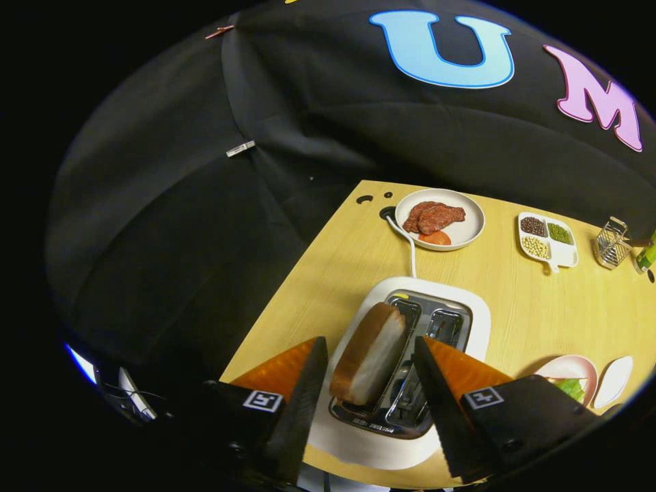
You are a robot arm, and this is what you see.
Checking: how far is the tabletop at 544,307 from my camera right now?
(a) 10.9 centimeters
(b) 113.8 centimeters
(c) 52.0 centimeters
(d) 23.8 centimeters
d
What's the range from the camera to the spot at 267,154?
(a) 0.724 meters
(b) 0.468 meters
a
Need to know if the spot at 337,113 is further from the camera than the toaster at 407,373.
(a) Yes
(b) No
a
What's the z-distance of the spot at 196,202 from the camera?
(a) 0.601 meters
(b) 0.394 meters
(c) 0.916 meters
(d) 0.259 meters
a
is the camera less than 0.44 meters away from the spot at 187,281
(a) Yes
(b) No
b
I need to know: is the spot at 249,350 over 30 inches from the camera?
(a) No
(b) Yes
a
